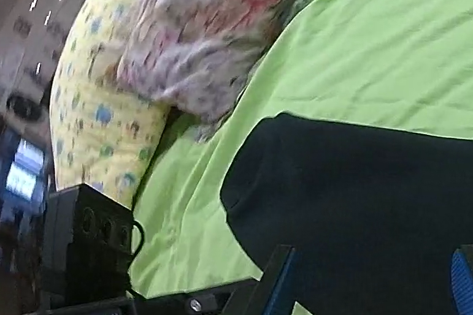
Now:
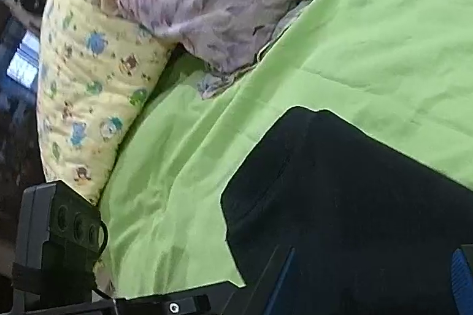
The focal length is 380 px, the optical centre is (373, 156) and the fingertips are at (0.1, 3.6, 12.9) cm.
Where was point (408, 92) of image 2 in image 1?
[345, 90]
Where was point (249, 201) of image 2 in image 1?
[239, 190]
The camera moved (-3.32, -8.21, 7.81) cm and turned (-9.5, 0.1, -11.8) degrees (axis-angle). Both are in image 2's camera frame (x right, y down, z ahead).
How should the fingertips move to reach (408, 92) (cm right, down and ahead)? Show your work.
In image 1: (345, 90)
Lens distortion: small
Without the rotation = (345, 90) rotated by (9.5, -0.1, 11.8) degrees = (364, 18)
Disparity in y = 18 − 92 = -74 px
Pixels from centre = 18 − 156 = -138 px
Depth = (focal length × move down − pixels from centre × move ahead) / disparity = (380 × (-8.21) − (-138) × 7.81) / (-74) = (-3119.8 − (-1077.78)) / (-74) = -2042.02 / (-74) = 27.6 cm
Right of the camera = (x − centre x) × depth / focal length = (408 − 373) × 27.6 / 380 = 2.5 cm
Down from the camera = (y − centre y) × depth / focal length = (92 − 156) × 27.6 / 380 = -4.6 cm
From the fingertips = (right, down, depth) − fingertips = (2.5, -4.6, 27.6) − (0.1, 3.6, 12.9) = (2.4, -8.2, 14.7) cm
Is that point where the fingertips would close? no
